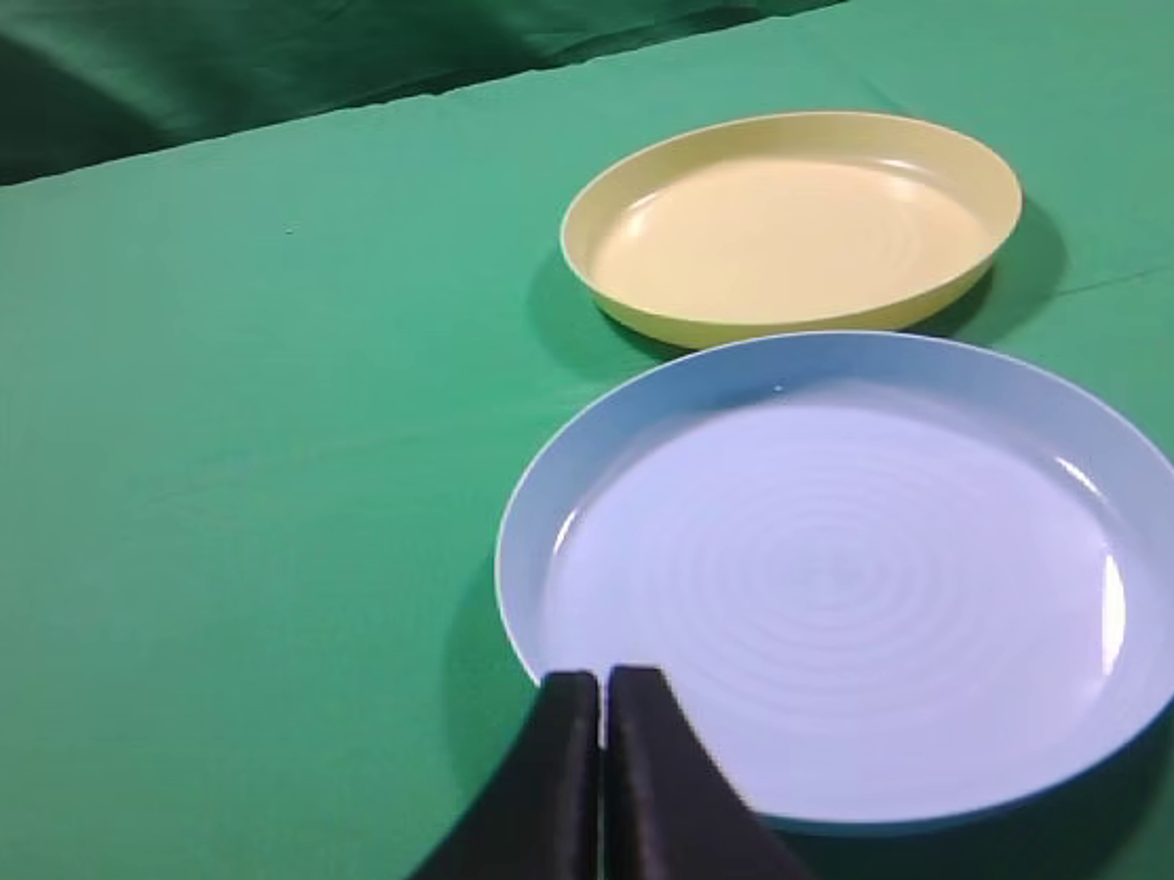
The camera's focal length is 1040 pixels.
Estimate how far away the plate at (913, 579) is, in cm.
31.0
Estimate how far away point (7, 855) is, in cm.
28.6
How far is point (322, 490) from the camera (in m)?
0.390
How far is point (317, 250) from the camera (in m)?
0.544
